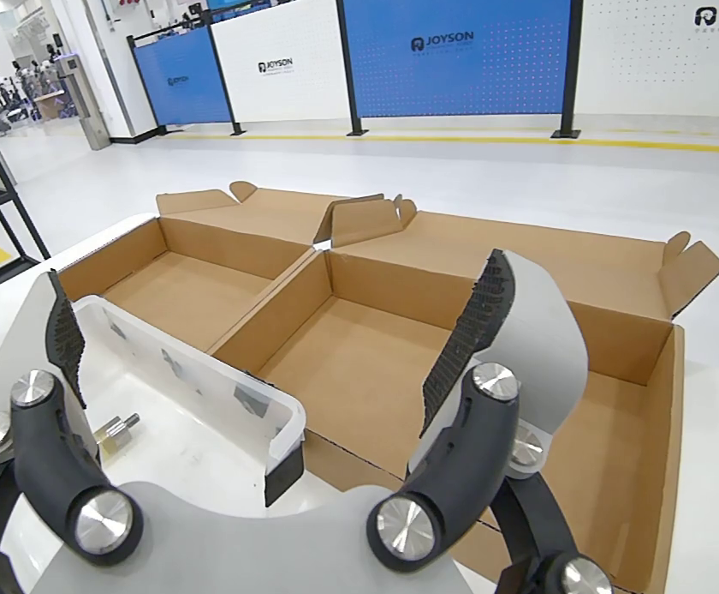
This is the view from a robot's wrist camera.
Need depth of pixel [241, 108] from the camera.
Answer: It's 135.3 in away.
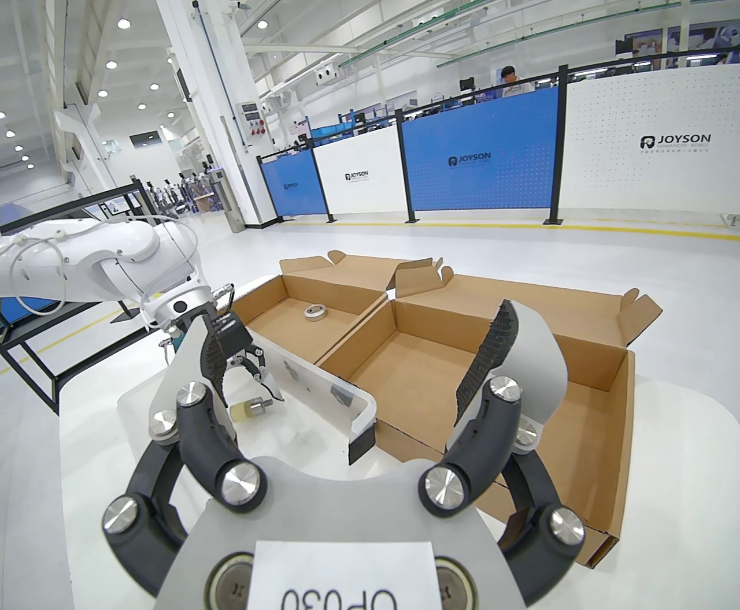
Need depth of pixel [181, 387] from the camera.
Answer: It's 3.2 in away.
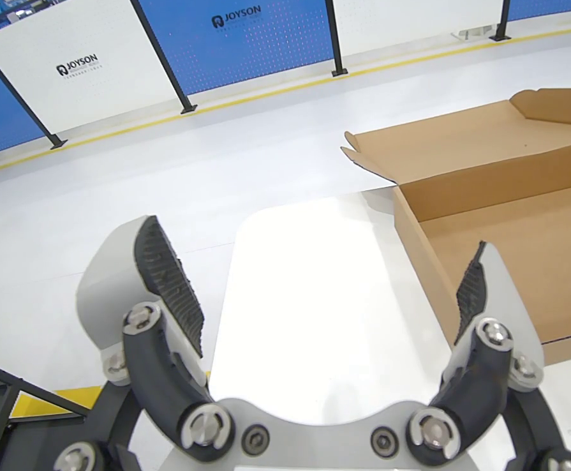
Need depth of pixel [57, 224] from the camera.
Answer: It's 76.3 in away.
